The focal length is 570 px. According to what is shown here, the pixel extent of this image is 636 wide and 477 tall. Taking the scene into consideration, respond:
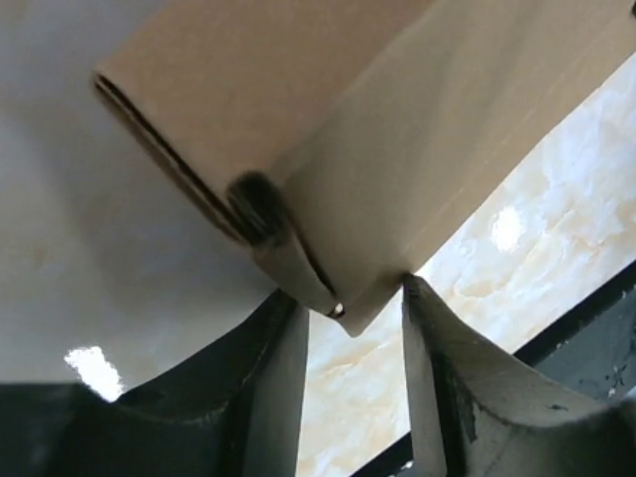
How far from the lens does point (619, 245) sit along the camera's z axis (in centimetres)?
26.8

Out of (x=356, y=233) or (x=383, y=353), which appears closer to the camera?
(x=356, y=233)

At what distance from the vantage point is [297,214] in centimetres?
8.8

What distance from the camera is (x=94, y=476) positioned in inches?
1.59

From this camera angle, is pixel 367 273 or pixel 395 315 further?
pixel 395 315

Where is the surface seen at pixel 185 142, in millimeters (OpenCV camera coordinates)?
(-18, -13, 78)

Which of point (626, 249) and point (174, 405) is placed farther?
point (626, 249)

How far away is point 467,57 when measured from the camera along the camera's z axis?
0.317ft

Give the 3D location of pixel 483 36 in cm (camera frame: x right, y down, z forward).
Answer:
(2.9, -3.5, 9.6)

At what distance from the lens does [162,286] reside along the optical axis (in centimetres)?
12.8

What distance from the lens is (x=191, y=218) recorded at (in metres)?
0.124

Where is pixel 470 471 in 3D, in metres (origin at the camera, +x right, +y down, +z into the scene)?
(0.016, 0.025, 0.060)

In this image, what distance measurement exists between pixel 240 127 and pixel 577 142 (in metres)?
0.163

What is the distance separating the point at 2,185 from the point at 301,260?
2.08 inches

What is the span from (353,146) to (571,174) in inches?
5.98

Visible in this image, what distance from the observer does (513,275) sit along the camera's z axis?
0.719ft

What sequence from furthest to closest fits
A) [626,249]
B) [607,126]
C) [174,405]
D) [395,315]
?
[626,249] → [607,126] → [395,315] → [174,405]

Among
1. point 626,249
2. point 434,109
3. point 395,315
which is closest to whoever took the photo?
point 434,109

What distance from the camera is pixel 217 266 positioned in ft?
0.439

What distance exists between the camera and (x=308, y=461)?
0.198m

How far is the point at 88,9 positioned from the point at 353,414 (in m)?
0.154

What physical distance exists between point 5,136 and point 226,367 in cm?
5.3

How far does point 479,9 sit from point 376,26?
0.021 metres
